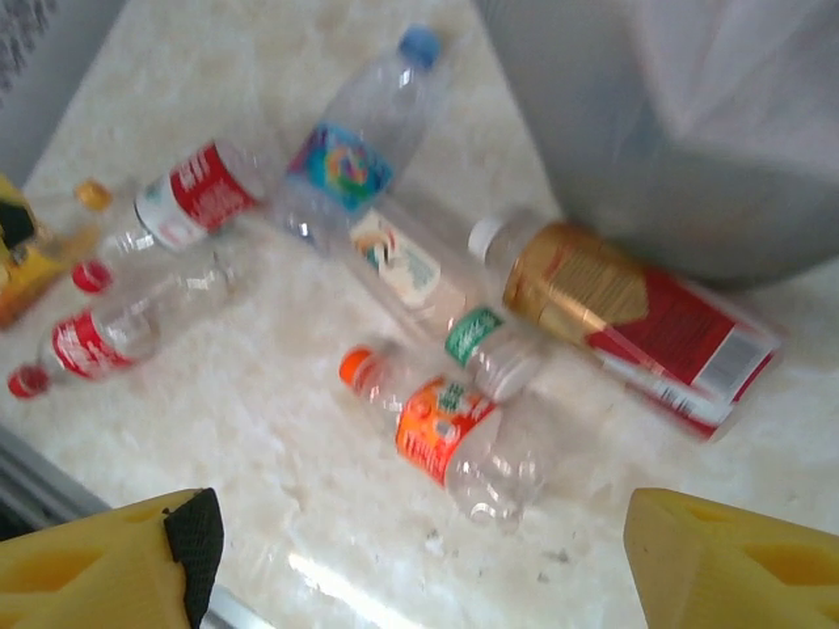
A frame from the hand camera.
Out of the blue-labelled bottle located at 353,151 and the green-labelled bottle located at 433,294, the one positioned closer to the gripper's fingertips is the green-labelled bottle.
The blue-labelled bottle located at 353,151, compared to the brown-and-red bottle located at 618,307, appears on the left side in the image.
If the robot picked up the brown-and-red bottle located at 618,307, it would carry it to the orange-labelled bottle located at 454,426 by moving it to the left in the frame.
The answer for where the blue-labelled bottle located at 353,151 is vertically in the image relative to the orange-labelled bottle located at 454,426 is up.
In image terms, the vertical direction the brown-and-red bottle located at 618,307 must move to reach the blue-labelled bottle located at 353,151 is up.
